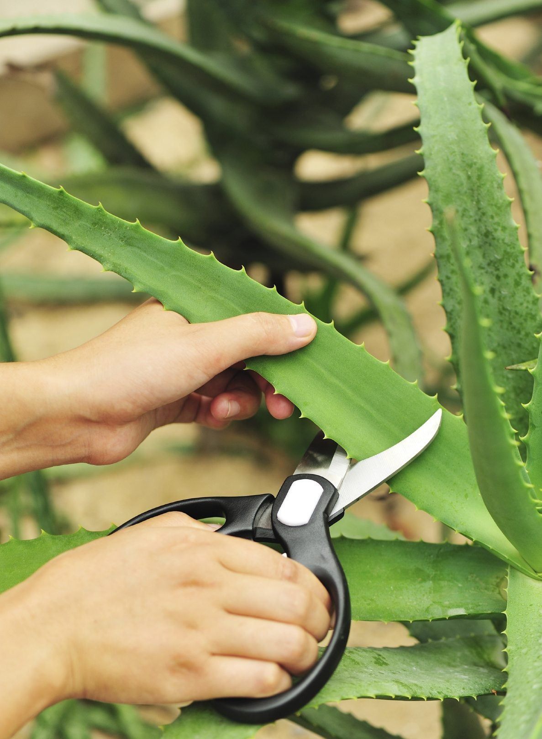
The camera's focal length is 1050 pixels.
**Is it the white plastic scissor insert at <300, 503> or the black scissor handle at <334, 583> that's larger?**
black scissor handle

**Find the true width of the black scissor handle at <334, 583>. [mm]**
38

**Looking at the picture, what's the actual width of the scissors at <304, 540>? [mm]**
94

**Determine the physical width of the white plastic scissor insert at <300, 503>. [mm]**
15

